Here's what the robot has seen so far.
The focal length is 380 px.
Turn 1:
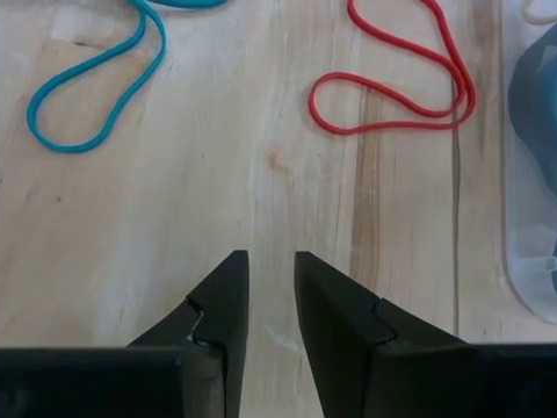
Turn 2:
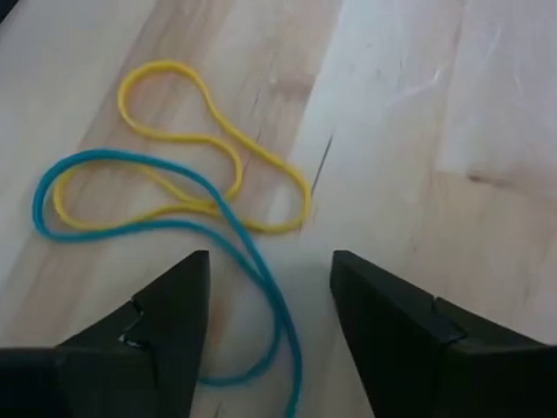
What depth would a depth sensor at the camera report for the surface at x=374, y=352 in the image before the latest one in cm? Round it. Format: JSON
{"value_cm": 6}

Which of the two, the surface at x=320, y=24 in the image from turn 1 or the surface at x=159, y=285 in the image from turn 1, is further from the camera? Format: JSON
{"value": "surface at x=320, y=24 in the image from turn 1"}

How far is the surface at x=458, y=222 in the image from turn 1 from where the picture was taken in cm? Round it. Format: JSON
{"value_cm": 16}

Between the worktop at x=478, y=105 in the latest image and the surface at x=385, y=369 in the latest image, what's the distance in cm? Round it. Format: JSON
{"value_cm": 10}

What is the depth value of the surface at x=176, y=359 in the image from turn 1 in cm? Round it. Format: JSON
{"value_cm": 3}

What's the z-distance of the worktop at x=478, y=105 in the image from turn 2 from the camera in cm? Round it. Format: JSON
{"value_cm": 13}

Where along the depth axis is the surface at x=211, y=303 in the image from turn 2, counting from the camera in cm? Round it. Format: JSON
{"value_cm": 11}

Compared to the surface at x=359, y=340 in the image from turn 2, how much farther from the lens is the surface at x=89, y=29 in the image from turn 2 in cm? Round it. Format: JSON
{"value_cm": 6}

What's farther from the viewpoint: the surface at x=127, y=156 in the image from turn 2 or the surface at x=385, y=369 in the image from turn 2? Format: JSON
{"value": "surface at x=127, y=156 in the image from turn 2"}

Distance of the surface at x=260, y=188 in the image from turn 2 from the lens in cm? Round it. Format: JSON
{"value_cm": 12}

